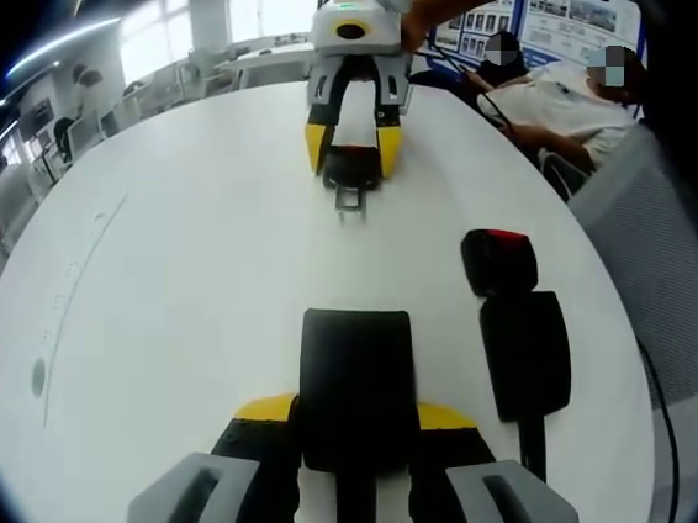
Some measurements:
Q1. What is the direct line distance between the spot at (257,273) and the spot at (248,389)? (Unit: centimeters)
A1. 7.9

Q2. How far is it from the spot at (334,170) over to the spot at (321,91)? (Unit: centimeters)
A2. 8.9

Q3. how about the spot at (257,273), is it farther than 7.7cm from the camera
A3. yes

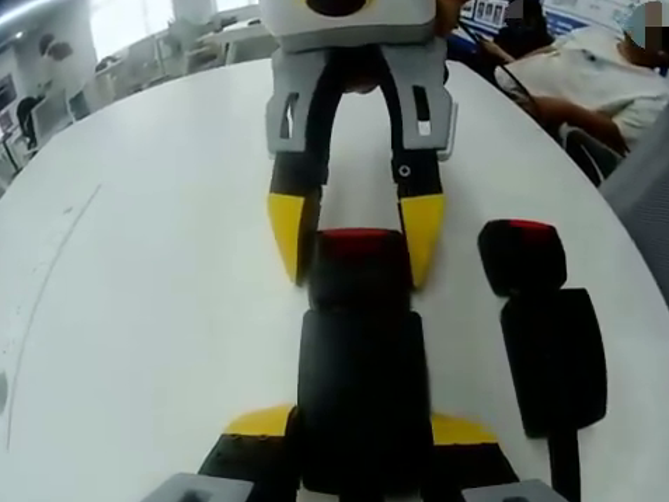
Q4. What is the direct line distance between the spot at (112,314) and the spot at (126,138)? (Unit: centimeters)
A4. 33.9

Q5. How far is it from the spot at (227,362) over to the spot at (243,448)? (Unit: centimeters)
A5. 7.1

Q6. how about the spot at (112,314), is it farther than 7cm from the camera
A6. yes

